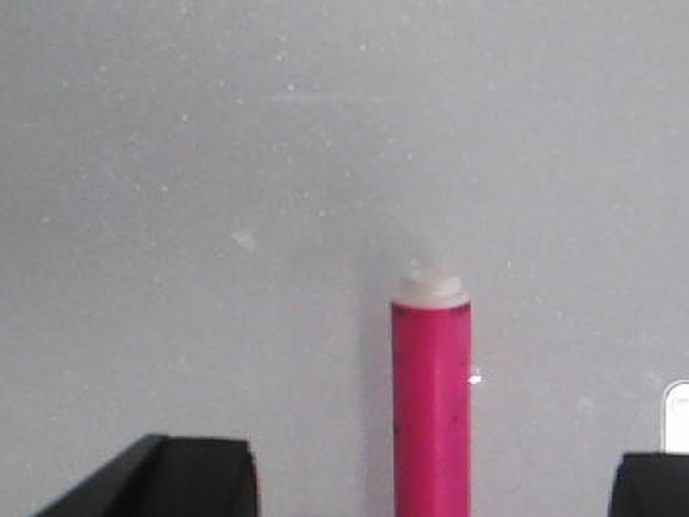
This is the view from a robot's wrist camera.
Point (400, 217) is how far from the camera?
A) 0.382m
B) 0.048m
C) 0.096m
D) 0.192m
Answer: D
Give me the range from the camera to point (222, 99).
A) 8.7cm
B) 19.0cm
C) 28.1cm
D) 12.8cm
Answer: B
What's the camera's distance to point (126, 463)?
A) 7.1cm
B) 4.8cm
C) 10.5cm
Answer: C
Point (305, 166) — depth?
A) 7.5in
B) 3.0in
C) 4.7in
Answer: A
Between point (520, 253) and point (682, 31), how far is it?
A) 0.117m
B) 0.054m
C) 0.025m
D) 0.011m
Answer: B
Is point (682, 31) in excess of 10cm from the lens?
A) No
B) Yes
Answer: B
